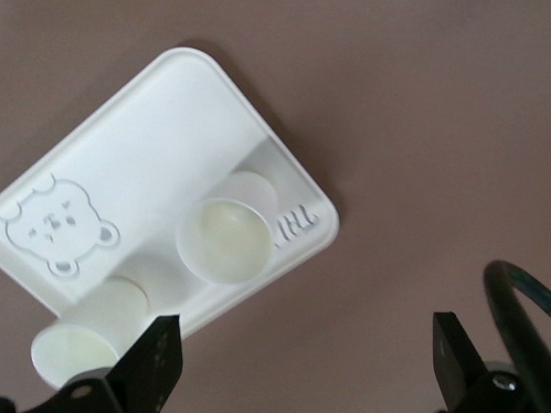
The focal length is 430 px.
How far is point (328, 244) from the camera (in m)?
0.414
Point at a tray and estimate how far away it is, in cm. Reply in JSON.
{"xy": [146, 173], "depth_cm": 38.6}
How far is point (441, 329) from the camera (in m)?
0.134
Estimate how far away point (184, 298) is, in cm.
43.3
